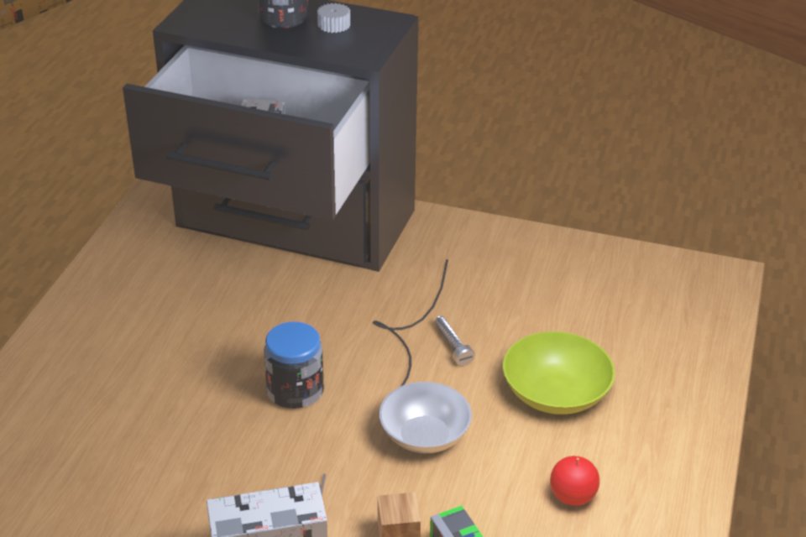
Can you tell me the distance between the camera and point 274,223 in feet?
6.642

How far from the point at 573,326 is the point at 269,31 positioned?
61.3 cm

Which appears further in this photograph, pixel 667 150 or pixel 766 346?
pixel 667 150

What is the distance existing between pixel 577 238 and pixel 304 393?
567mm

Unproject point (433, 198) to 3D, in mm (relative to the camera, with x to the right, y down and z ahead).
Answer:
(78, -178, 3351)

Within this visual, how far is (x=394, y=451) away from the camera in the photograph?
68.21 inches

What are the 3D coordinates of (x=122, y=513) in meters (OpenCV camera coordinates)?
(-0.348, 0.305, 1.645)

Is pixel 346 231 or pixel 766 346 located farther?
pixel 766 346

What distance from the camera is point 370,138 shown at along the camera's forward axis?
6.174ft

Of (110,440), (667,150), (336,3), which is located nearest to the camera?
(110,440)

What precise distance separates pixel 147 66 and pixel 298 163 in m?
2.206

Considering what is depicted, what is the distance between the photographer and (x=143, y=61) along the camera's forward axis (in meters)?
3.878

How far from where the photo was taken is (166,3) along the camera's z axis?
4.165 meters

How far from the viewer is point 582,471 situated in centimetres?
163.4

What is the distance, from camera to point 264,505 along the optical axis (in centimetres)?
156.7

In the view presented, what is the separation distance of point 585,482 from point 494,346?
0.323 meters

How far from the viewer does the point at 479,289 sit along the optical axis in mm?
1997
